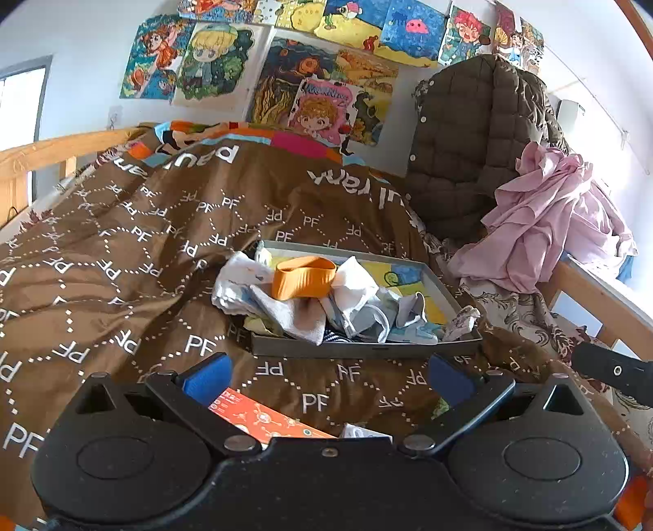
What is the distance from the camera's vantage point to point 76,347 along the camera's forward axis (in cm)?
20.8

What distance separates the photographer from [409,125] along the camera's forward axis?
3.674ft

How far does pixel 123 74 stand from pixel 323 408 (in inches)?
52.98

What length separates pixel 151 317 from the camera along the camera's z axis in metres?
0.317

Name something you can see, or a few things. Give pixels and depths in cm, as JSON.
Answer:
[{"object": "orange booklet", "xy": [261, 417], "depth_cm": 23.7}, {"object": "brown quilt", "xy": [122, 253], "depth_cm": 35.4}]

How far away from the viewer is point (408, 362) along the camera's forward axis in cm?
41.9

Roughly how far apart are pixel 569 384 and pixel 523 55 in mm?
1722

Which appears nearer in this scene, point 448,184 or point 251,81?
point 448,184

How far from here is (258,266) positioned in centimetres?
42.7

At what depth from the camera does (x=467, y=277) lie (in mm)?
628

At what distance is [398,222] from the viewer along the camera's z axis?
69.6cm

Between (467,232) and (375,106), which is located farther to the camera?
(375,106)

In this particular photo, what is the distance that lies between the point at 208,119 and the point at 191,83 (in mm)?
172

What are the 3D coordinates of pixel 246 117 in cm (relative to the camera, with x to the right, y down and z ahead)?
(-31.5, -61.8, 99.9)

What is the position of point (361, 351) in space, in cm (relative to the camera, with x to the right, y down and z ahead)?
(4.1, 9.2, 39.4)

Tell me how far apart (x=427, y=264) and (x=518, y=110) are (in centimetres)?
54.8

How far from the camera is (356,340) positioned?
1.329ft

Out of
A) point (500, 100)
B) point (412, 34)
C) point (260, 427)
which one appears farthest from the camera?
point (412, 34)
